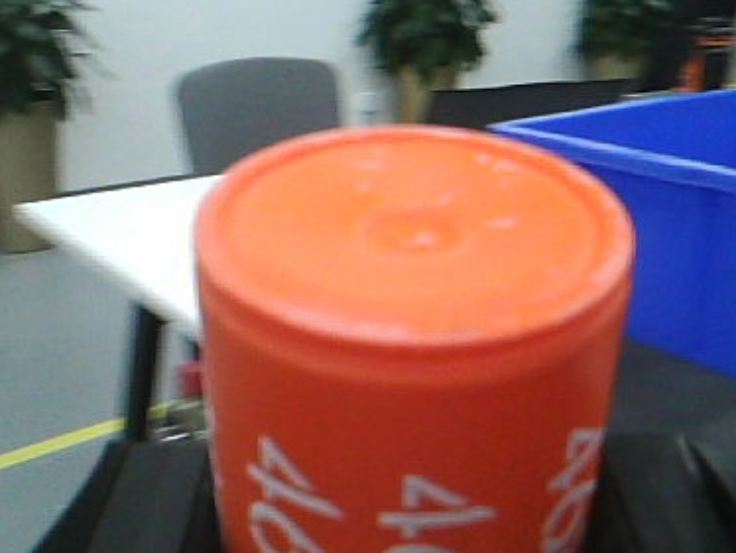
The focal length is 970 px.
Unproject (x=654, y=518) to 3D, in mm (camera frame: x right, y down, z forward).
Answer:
(28, 24, 98)

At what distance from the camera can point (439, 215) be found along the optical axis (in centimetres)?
10.1

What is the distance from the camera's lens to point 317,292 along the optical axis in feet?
0.290

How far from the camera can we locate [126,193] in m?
1.710

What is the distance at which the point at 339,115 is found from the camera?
7.672 ft

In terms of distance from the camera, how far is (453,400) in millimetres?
85

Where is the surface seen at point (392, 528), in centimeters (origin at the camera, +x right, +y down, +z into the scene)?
(0.2, 2.4, 9.2)

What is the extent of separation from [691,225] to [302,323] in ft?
2.473

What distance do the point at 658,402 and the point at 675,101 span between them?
0.442 meters

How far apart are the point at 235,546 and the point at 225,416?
0.018 metres

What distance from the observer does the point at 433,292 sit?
3.49 inches

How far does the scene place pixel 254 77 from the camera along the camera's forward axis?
218.1cm

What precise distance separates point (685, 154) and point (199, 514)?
1056 millimetres

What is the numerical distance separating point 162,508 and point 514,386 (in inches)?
1.57

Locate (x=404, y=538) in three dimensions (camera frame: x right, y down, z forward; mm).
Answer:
(3, 25, 93)

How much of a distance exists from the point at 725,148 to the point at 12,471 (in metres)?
1.968

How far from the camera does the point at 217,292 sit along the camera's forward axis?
0.092m

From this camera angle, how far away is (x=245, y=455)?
0.318ft
